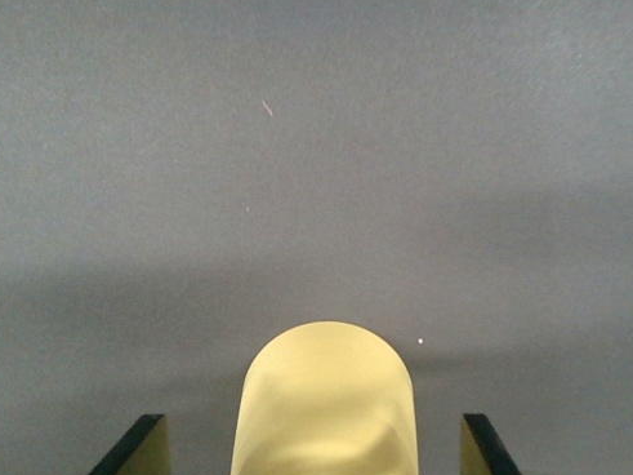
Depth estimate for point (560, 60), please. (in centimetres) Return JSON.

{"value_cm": 19.8}

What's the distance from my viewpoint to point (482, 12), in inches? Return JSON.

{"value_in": 7.7}

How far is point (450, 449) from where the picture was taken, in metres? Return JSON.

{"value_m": 0.225}

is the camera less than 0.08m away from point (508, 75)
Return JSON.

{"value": false}

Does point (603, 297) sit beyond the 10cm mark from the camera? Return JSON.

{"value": true}

